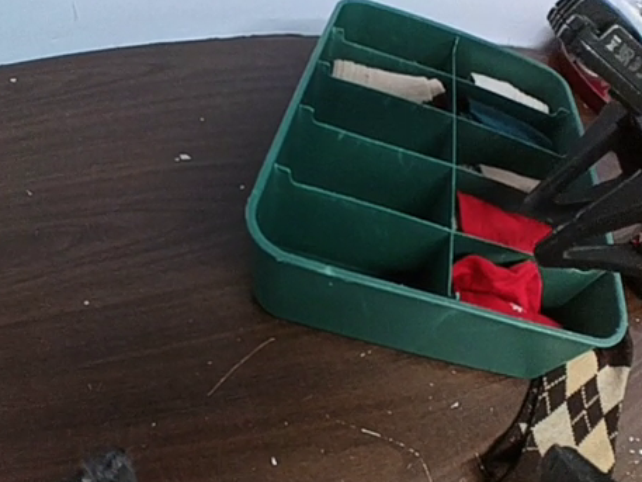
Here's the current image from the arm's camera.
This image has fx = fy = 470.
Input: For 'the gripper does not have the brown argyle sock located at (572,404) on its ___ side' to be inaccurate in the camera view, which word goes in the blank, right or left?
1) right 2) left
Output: 1
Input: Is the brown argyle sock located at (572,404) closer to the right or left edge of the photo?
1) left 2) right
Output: 2
